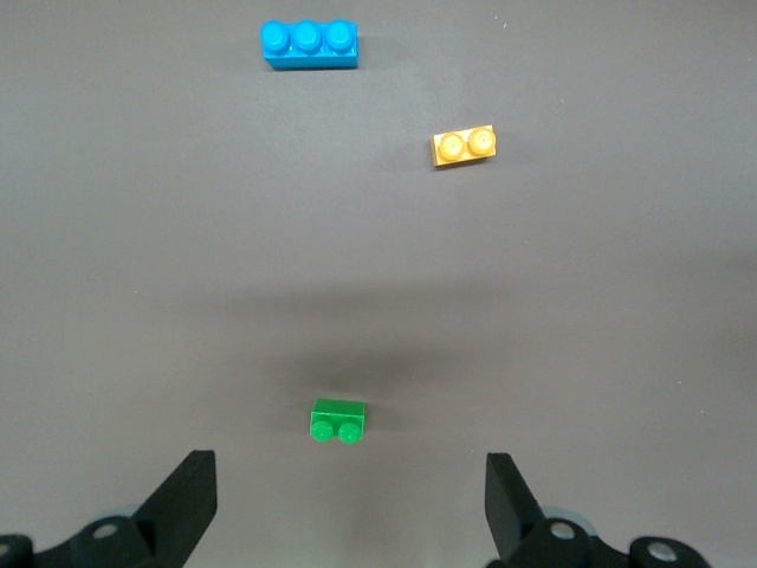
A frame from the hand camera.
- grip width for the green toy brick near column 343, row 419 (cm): 4.3
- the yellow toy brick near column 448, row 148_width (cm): 3.1
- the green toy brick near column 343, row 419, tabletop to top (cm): 4.9
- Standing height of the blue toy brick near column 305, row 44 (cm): 4.3
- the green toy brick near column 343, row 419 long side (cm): 6.2
